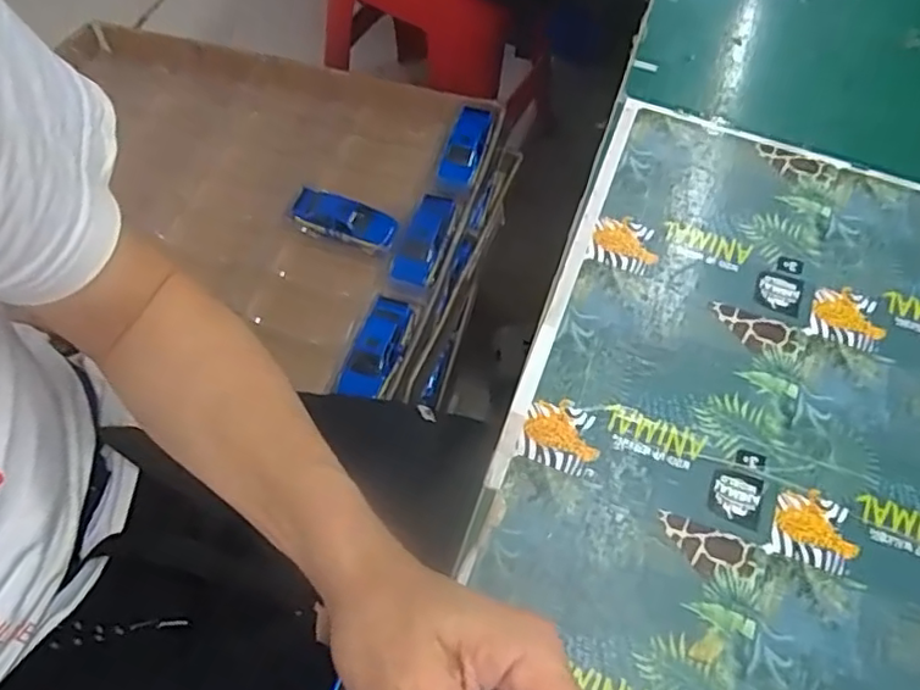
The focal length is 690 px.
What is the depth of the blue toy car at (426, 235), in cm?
83.1
